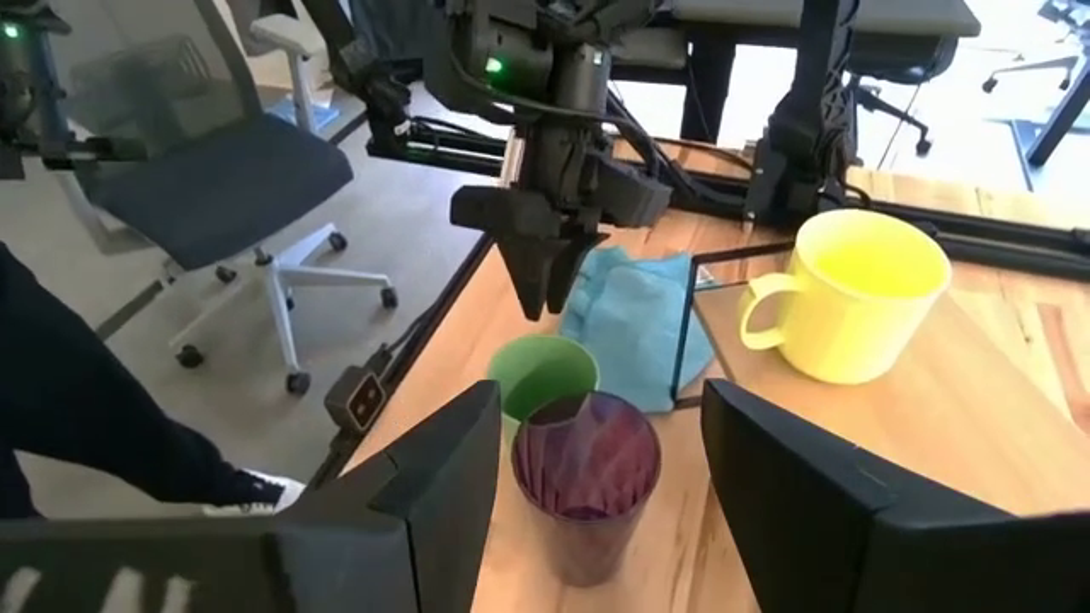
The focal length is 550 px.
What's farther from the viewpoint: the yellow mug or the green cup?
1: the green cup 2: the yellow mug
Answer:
1
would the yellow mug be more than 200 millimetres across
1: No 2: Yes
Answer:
1
